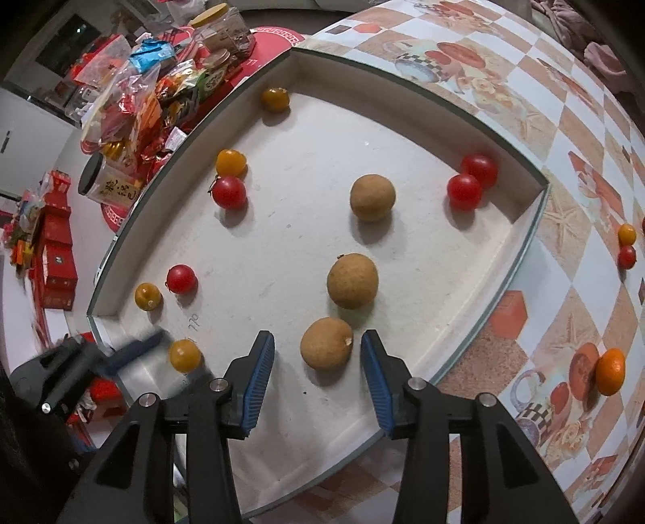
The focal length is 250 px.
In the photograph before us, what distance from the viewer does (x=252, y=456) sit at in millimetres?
133

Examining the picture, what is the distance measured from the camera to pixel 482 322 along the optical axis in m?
0.09

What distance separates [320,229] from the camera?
0.14m

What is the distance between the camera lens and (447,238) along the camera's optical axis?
127 mm

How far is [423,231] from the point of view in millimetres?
130

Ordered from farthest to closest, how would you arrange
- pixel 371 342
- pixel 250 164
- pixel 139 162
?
1. pixel 139 162
2. pixel 250 164
3. pixel 371 342

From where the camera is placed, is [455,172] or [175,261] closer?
[455,172]

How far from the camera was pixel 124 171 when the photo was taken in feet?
1.35

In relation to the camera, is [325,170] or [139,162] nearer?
[325,170]

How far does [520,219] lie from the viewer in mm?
111

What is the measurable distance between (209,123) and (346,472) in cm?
26.2

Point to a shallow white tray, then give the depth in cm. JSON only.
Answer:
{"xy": [520, 226], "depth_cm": 10.5}

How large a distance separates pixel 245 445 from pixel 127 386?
0.10m

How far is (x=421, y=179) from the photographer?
0.439ft

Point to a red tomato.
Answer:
(627, 259)

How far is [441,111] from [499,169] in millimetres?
50

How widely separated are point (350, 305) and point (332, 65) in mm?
169

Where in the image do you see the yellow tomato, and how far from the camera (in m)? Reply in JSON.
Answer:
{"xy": [184, 356], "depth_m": 0.133}

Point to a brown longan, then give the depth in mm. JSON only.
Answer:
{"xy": [326, 344], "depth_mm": 111}

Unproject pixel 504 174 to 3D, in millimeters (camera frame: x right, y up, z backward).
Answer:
(115, 62, -110)

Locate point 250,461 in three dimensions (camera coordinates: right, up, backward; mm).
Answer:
(-46, -130, -133)
